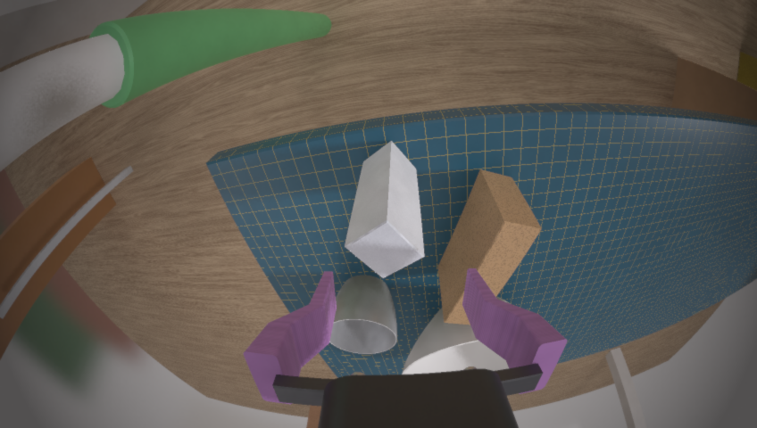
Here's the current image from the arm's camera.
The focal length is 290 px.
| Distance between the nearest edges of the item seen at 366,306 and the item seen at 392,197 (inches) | 4 |
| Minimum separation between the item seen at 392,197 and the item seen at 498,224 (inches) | 2 |
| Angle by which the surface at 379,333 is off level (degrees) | 84 |
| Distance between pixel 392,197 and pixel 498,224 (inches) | 3 |
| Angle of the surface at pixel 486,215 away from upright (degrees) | 0 |
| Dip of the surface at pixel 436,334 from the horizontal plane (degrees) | 67 |
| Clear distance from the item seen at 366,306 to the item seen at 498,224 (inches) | 2 |
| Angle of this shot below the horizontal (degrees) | 53 |
